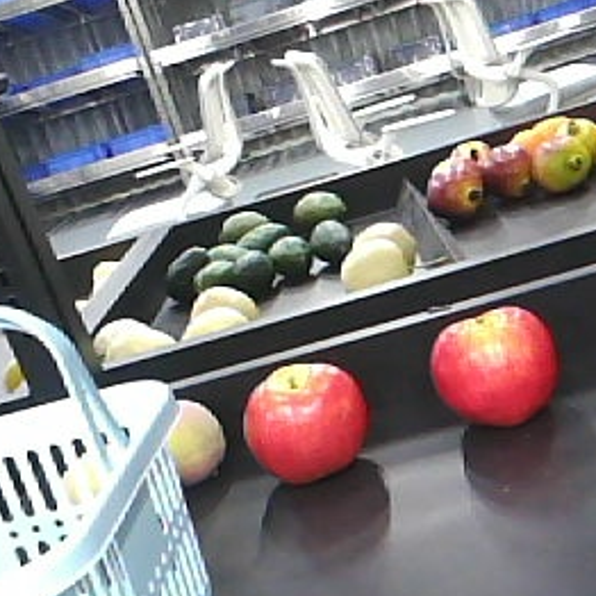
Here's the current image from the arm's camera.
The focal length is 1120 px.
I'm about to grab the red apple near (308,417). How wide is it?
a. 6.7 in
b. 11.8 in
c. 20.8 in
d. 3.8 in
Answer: d
